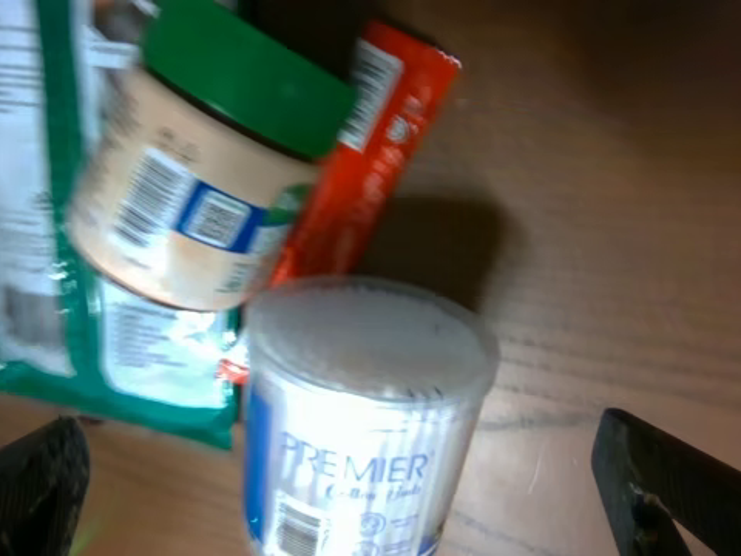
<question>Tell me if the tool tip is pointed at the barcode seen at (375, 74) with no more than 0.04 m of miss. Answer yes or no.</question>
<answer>no</answer>
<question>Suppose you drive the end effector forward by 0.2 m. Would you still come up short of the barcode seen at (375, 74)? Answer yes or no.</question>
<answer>no</answer>
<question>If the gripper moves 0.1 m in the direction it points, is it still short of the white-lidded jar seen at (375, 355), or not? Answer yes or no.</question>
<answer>no</answer>
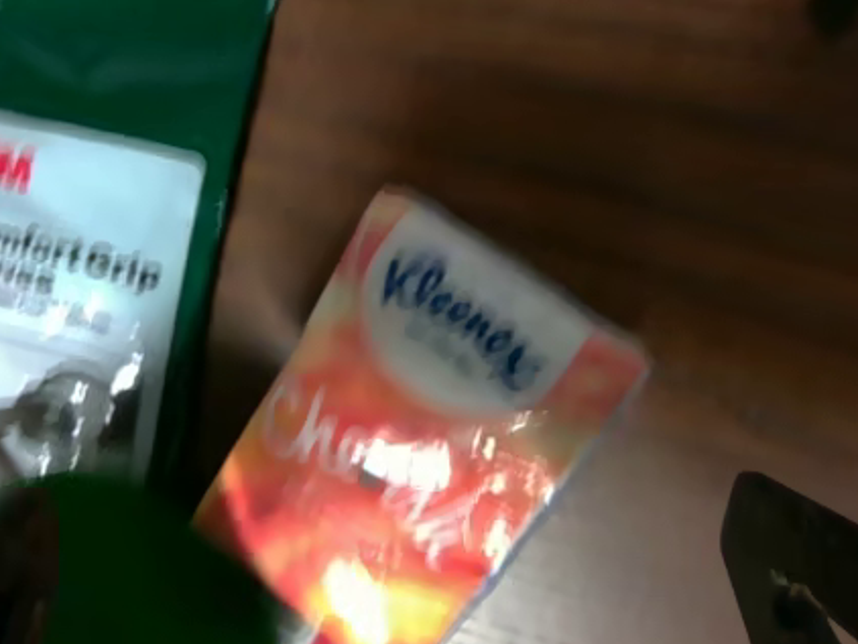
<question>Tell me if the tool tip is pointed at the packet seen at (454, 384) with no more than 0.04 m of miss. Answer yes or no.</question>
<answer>yes</answer>
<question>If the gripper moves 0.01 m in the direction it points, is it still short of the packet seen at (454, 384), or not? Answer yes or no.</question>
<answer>yes</answer>
